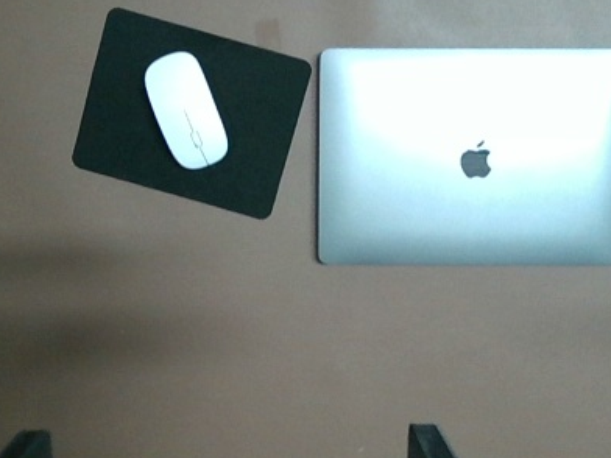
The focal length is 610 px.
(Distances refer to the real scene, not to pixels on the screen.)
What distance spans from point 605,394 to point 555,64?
34.1 centimetres

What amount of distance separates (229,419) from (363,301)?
188mm

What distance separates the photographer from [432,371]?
2.077ft

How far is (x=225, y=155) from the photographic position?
592 millimetres

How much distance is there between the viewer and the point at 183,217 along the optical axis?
602mm

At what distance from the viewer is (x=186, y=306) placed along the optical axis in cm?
61.5

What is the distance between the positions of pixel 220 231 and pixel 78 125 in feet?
0.577

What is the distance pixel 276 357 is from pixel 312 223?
0.144 metres

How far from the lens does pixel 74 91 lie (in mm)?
580

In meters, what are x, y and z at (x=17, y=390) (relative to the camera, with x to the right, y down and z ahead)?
(-0.303, 0.170, 0.622)

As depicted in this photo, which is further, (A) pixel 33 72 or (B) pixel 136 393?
(B) pixel 136 393

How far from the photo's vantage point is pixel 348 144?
23.26 inches

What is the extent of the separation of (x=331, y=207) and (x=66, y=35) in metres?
0.310

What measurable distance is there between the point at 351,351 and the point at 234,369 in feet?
0.401

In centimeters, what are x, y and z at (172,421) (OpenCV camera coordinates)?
(-14.0, 20.2, 63.2)

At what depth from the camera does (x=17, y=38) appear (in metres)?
0.571

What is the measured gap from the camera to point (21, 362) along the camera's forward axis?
2.027ft

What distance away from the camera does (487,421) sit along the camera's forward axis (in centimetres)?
64.2

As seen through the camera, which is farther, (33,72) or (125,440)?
(125,440)

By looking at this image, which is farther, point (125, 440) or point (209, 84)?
point (125, 440)

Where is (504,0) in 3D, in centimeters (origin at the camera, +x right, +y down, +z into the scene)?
(19.0, -21.9, 58.2)
